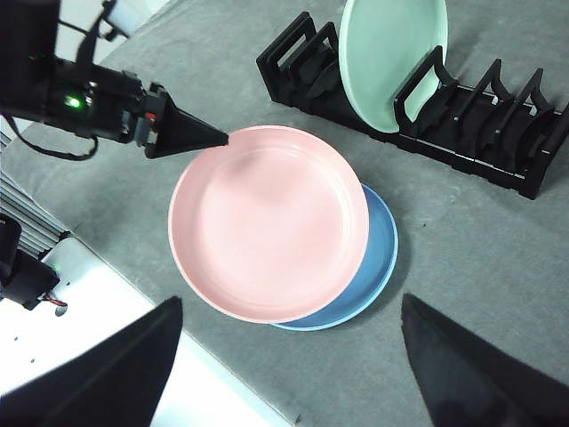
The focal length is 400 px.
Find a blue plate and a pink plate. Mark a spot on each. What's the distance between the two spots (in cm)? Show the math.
Blue plate: pixel (381, 253), depth ≈ 44.0 cm
Pink plate: pixel (268, 218), depth ≈ 42.3 cm
Gap in the image plane ≈ 13.0 cm
Depth gap = 44.0 - 42.3 = 1.7 cm
Total distance = √(gap in the image plane² + depth gap²) = √(13.0² + 1.7²) = 13.1 cm
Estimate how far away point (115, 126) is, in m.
0.345
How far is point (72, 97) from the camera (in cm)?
32.3
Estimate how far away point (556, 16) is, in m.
0.571
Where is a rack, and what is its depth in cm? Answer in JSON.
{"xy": [480, 151], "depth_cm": 46.4}
